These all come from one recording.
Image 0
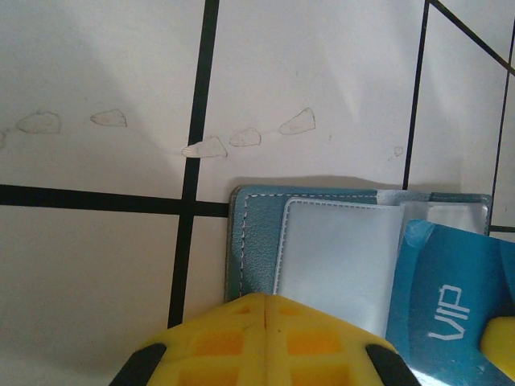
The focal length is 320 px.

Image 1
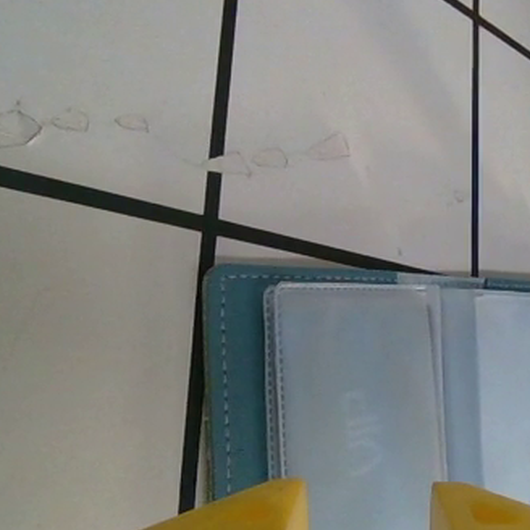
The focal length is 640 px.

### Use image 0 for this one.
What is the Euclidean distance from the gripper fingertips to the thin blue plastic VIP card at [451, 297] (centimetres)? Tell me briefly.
About 7.6 cm.

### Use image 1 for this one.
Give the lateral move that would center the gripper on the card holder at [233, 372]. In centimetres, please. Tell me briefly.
About 2.9 cm left.

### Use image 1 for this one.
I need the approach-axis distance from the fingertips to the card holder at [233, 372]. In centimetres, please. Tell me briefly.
About 5.0 cm, forward only.

